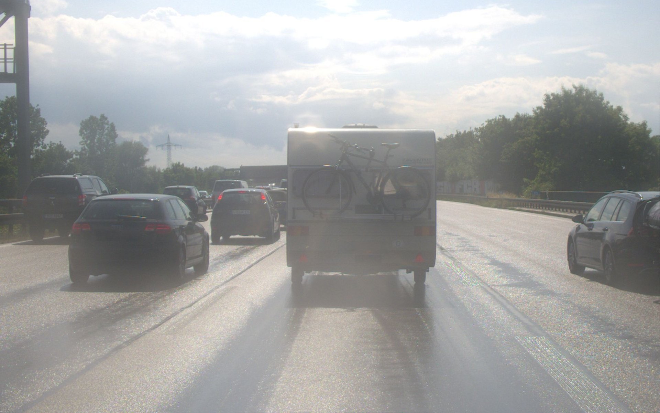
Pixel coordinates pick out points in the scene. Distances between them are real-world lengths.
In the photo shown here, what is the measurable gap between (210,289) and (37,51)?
25.2 m

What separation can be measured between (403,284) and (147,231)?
3855 mm

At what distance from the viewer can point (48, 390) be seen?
8.66 metres

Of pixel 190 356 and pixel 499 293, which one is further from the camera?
pixel 499 293

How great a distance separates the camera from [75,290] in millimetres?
17331

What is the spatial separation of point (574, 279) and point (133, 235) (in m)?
7.13

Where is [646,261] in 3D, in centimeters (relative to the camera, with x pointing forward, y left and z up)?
(1671, -452, -83)

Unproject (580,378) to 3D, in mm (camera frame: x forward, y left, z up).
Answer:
(9324, -2001, -1381)

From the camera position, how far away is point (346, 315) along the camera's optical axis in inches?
550

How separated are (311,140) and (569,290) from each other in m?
4.41

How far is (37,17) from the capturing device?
40.3 metres

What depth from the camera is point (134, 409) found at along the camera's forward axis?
317 inches

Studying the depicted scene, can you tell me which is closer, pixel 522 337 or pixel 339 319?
pixel 522 337

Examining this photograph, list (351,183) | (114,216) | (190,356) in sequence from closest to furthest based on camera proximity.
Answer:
(190,356)
(351,183)
(114,216)

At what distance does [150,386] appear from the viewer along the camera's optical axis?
350 inches

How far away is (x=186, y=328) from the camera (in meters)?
12.6

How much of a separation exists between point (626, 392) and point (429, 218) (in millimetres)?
7887

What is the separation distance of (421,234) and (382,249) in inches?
23.1

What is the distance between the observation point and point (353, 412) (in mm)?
7921

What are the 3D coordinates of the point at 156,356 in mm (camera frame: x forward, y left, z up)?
(10442, 1514, -1353)

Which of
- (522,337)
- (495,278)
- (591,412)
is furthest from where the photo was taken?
(495,278)

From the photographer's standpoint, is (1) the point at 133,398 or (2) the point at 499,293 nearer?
(1) the point at 133,398

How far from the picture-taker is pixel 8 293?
1645cm
